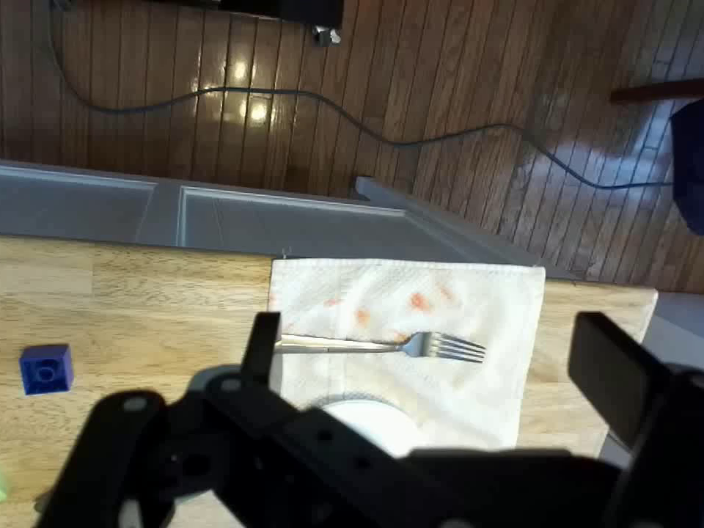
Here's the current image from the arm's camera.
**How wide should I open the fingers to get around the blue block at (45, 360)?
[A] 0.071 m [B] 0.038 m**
B

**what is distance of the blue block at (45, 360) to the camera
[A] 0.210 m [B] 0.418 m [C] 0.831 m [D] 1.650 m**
B

